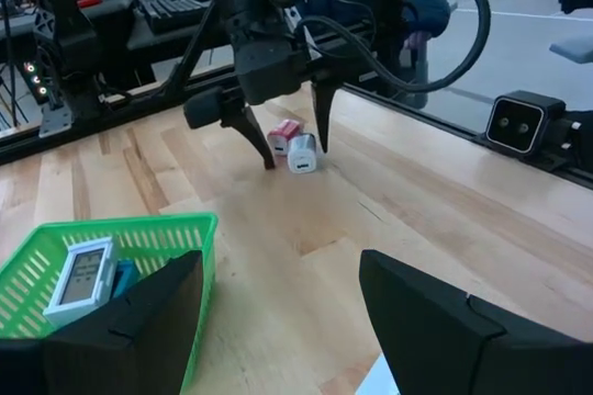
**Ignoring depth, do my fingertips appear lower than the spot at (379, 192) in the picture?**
yes

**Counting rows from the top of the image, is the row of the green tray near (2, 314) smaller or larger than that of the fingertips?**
larger

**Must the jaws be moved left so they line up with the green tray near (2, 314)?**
yes

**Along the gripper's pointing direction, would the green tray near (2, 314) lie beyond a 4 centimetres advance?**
yes

